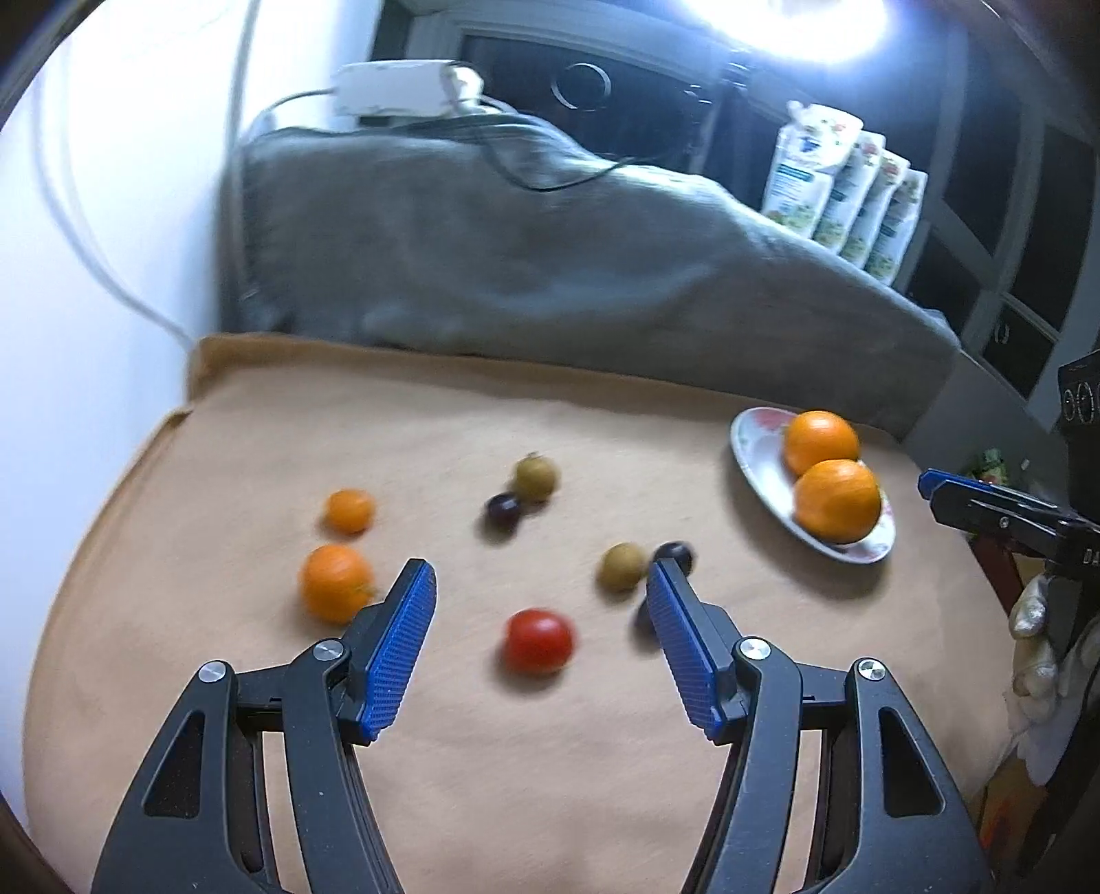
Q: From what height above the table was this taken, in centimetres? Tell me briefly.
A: The camera is 19.2 cm above the table.
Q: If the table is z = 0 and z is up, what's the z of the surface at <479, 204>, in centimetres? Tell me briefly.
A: Relative to the table, the height of the surface at <479, 204> is 14.2 cm.
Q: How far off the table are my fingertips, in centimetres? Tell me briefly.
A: To bring its tips level with the table, the hand must descend 8.1 cm.
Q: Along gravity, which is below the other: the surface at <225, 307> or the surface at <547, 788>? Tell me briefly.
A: The one that's lower is the surface at <547, 788>.
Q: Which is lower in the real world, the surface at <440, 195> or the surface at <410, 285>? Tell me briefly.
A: Of the surface at <440, 195> and the surface at <410, 285>, the surface at <410, 285> is lower.
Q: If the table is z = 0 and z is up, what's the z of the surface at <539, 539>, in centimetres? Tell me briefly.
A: Measured up from the table, the surface at <539, 539> is at 0.0 cm.
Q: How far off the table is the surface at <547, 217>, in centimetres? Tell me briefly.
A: Measured up from the table, the surface at <547, 217> is at 14.0 cm.
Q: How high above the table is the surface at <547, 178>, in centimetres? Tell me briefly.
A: The surface at <547, 178> is 16.9 cm above the table.
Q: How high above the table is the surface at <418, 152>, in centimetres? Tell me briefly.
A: Measured up from the table, the surface at <418, 152> is at 17.6 cm.
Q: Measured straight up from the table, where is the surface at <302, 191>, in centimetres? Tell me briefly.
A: Relative to the table, the height of the surface at <302, 191> is 14.6 cm.
